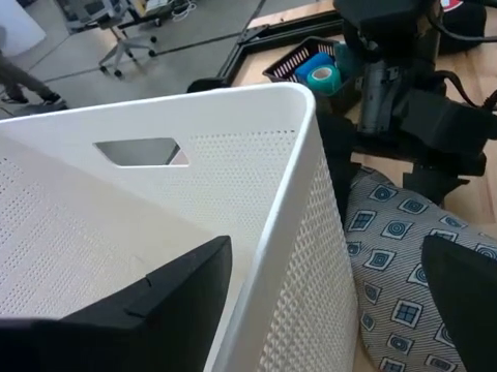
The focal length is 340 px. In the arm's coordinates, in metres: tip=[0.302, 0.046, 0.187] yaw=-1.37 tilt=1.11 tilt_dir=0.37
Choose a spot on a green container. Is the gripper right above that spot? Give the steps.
Green container: pixel (323, 79)
Spot straight below the gripper: below the picture
Gap right in the picture: about -0.024 m
Gap up in the picture: about 0.358 m
Picture right, in the arm's axes = (cos(yaw), sin(yaw)) = (cos(-1.37), sin(-1.37)) = (0.199, -0.980)
Picture up, in the arm's axes = (-sin(yaw), cos(yaw)) = (0.980, 0.199)
Move = gap right * picture right + gap up * picture up = -0.024 * (0.199, -0.980) + 0.358 * (0.980, 0.199) = (0.346, 0.095) m
Goal = tip + move = (0.302, 0.046) + (0.346, 0.095) = (0.648, 0.141) m
Length of the move = sqrt(0.346^2 + 0.095^2) = 0.359 m
Lined up (within 0.02 m)? 0.359 >= 0.02, so no
